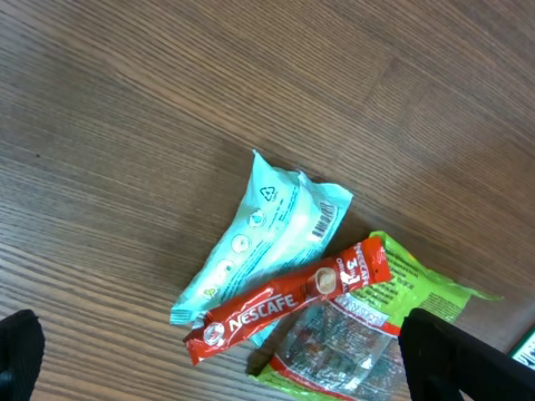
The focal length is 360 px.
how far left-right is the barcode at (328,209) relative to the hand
Right 71mm

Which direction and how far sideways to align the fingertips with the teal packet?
Right 34mm

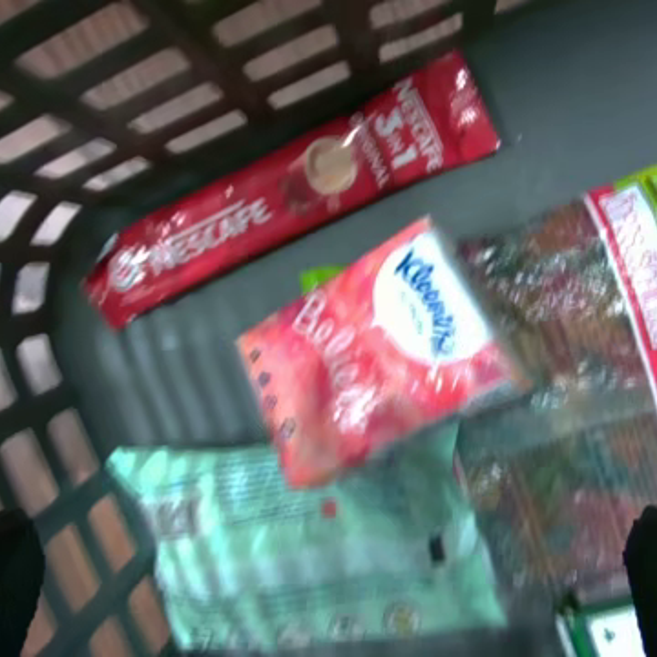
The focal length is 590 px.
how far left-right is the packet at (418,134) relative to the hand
Right 28mm

